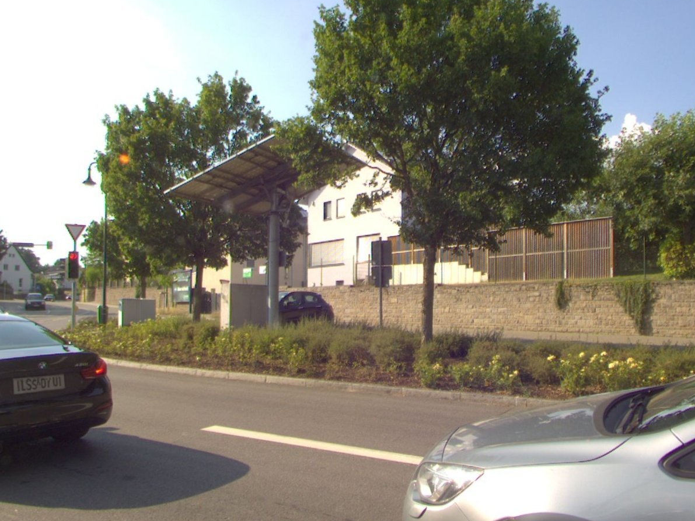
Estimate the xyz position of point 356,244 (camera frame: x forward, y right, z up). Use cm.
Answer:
(4044, 62, 109)

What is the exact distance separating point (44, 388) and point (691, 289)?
20622mm

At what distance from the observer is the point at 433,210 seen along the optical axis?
1038 cm

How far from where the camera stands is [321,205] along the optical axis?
43.8 meters

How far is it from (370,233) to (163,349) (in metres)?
25.8

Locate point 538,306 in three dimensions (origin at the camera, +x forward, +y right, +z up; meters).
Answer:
(24.01, 8.08, -1.86)

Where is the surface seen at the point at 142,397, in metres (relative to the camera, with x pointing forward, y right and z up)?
(9.03, -3.25, -2.09)

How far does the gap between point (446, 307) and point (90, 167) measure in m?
16.7

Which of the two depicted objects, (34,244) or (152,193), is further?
(34,244)

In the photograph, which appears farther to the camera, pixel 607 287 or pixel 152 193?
pixel 607 287

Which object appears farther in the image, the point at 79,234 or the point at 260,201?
the point at 79,234

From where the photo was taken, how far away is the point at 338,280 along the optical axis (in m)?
41.7

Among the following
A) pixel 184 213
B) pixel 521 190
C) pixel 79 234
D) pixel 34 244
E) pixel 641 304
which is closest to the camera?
pixel 521 190

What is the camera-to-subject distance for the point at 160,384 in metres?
10.4

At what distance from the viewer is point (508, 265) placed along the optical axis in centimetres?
2784

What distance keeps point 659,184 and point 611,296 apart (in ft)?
13.9

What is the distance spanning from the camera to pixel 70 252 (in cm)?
2464

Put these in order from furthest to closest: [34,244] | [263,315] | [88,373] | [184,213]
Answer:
1. [34,244]
2. [184,213]
3. [263,315]
4. [88,373]

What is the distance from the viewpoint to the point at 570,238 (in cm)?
2555

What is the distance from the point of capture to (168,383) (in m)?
10.6

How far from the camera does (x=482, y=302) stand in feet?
85.9

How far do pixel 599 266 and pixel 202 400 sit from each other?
20.5m

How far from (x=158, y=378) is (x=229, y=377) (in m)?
1.41
